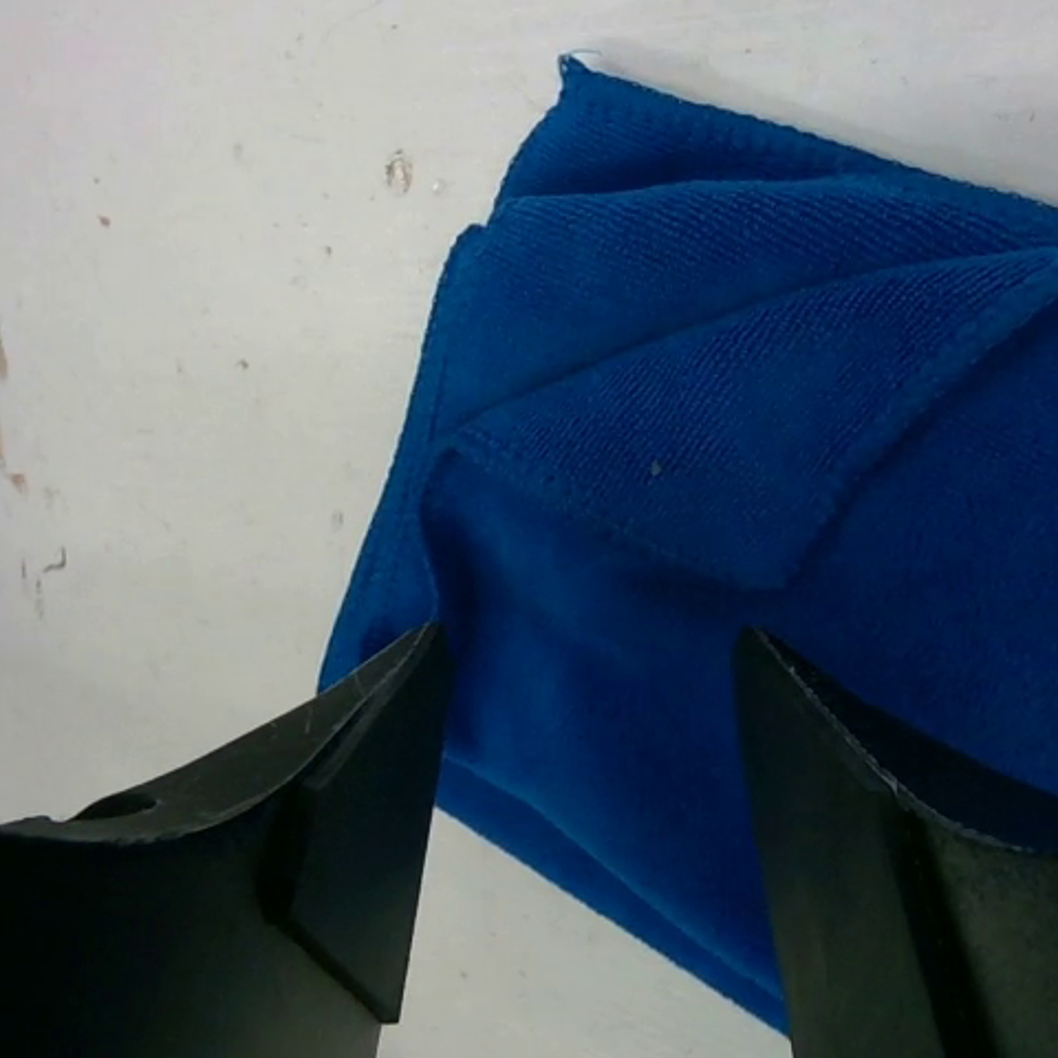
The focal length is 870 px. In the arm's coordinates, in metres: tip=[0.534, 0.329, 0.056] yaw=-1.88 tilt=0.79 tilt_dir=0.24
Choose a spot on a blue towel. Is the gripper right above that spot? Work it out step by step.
Blue towel: at (929, 428)
Going straight down, the gripper lands at: (619, 628)
Gap right in the image ≈ 0.050 m
Gap up in the image ≈ 0.039 m
Image right, in the arm's axes = (cos(yaw), sin(yaw)) = (cos(-1.88), sin(-1.88)) = (-0.304, -0.953)
Image up, in the arm's axes = (-sin(yaw), cos(yaw)) = (0.953, -0.304)
Move = gap right × image right + gap up × image up = 0.050 × (-0.304, -0.953) + 0.039 × (0.953, -0.304) = (0.022, -0.060) m
Target = tip + move = (0.534, 0.329) + (0.022, -0.060) = (0.556, 0.269) m
Length of the move = √(0.022² + (-0.060)²) = 0.064 m
Lined up (within 0.02 m)? 0.064 ≥ 0.02, so no
